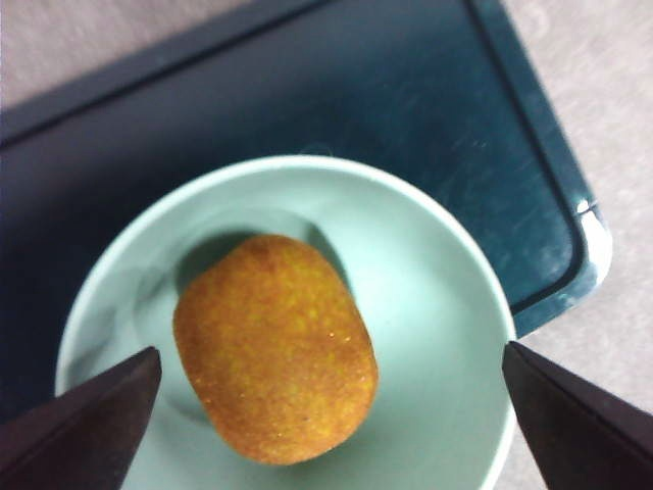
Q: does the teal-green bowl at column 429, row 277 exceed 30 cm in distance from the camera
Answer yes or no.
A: No.
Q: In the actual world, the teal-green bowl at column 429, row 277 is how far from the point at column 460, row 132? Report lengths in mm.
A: 67
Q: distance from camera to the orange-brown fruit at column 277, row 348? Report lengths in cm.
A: 13.6
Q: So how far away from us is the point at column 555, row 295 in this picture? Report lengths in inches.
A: 7.6
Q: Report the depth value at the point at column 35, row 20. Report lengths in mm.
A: 172
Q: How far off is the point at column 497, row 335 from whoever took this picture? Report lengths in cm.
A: 14.4
